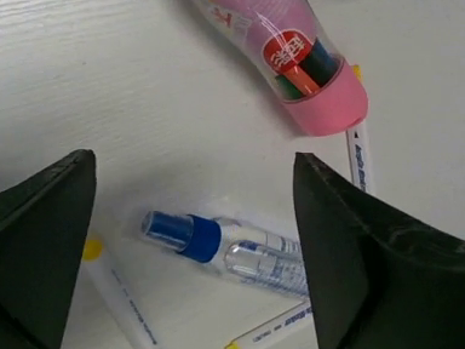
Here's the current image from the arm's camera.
Relative to the end effector, the pen located at (103, 273) falls on the left.
The straight-line distance between the gripper tips and the bottle located at (235, 250) is 141 millimeters.
The gripper's remaining advance to be level with the pen located at (103, 273) is 9 millimeters.
